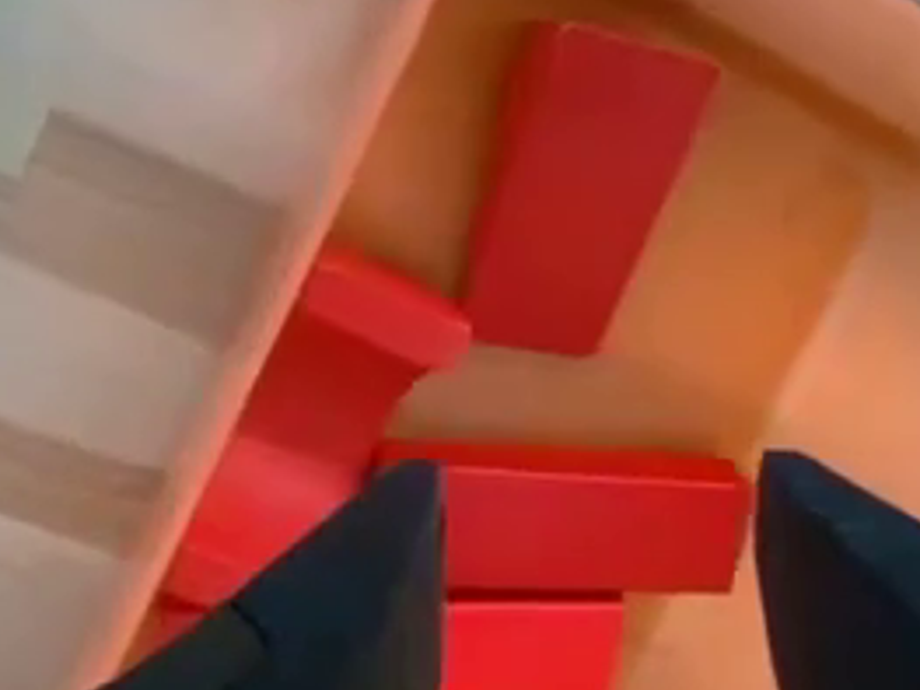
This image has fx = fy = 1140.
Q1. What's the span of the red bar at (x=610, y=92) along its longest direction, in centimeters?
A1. approx. 5.9 centimeters

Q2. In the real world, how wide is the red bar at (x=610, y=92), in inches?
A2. approx. 1.2 inches

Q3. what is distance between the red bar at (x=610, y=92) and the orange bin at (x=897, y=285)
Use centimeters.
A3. approx. 8.2 centimeters

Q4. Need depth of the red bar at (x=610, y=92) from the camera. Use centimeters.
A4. approx. 19.1 centimeters

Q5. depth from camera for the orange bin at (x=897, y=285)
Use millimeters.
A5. approx. 233 millimeters

